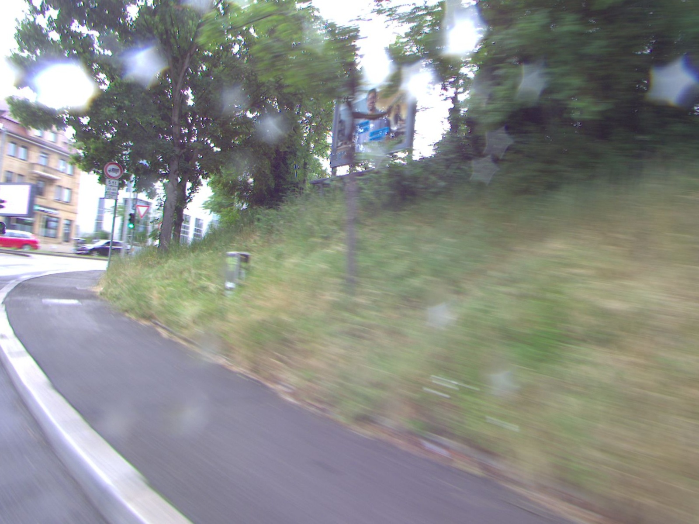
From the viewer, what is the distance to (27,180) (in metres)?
48.7

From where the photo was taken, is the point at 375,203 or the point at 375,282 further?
the point at 375,203

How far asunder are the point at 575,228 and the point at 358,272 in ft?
10.7

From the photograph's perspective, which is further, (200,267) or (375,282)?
(200,267)

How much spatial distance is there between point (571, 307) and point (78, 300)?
9.54 meters

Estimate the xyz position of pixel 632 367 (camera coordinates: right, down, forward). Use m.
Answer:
(2.26, 0.81, 3.37)

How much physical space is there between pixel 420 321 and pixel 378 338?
20.2 inches

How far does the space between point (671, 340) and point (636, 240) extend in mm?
1954

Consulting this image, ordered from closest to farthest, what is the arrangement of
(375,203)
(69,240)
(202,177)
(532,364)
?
(532,364)
(375,203)
(202,177)
(69,240)

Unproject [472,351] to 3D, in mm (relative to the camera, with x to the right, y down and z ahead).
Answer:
(1149, 801, 3971)

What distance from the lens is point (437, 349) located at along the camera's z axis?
443 centimetres

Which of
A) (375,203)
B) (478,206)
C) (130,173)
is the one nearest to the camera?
(478,206)

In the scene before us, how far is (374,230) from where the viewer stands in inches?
390

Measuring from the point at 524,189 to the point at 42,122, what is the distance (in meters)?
14.1

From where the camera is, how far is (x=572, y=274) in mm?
4838

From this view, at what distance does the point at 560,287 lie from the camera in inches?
172

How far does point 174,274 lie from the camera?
10.5 metres

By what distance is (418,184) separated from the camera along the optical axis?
10584mm

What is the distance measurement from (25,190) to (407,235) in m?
43.4

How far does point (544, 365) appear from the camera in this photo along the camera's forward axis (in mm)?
3649

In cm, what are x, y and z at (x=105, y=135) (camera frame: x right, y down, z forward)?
(-864, -432, 1557)

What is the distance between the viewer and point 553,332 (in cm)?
399

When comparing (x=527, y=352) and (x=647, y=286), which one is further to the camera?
(x=647, y=286)
